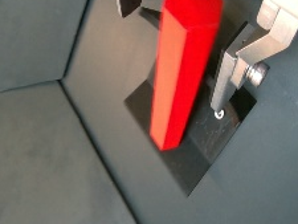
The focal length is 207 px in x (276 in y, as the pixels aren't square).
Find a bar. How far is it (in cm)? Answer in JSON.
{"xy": [182, 62], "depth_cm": 14.3}
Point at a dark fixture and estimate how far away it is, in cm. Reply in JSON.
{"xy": [193, 145], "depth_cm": 25.4}
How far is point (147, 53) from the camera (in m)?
0.291
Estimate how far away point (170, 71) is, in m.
0.156
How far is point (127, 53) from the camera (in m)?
0.311
